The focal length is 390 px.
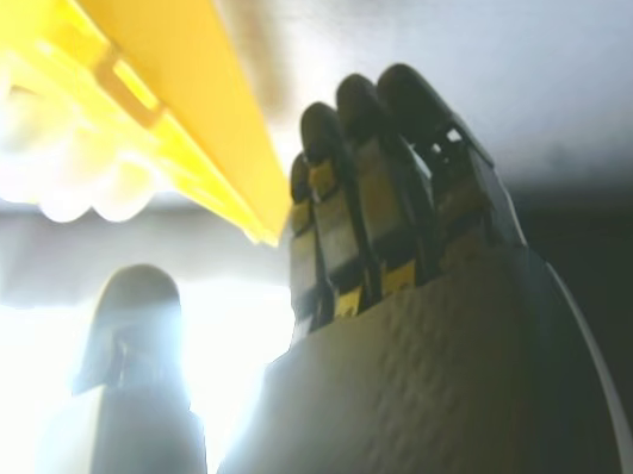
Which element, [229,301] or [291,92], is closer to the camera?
[291,92]

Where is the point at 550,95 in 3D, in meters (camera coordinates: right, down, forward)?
(0.121, -0.073, 0.198)

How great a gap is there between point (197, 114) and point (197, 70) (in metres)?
0.01

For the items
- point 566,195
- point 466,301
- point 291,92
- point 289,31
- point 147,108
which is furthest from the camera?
point 566,195

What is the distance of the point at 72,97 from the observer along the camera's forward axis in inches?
6.86

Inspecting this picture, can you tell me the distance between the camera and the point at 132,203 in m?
0.26

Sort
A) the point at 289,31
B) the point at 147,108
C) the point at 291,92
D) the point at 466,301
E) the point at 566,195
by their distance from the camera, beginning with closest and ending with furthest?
the point at 466,301, the point at 147,108, the point at 289,31, the point at 291,92, the point at 566,195

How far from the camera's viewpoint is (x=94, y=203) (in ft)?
0.83

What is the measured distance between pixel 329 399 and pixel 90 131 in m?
0.20

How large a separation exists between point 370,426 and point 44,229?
1.653 feet

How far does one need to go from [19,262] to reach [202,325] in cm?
22.7

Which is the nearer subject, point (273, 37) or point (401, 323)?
point (401, 323)

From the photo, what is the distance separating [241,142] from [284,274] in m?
0.27

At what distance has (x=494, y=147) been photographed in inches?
10.13

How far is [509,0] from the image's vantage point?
14.0cm

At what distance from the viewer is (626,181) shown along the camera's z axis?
11.93 inches

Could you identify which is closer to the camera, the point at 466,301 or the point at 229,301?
the point at 466,301

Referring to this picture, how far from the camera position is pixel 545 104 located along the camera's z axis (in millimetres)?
206

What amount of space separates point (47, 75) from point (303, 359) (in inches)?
6.27

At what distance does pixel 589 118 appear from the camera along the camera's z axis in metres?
0.22

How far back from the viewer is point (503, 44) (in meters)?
0.16

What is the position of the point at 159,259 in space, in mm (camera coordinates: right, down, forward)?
(-173, 24, 429)

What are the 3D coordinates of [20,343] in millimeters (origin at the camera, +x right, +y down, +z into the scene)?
(-323, 117, 423)
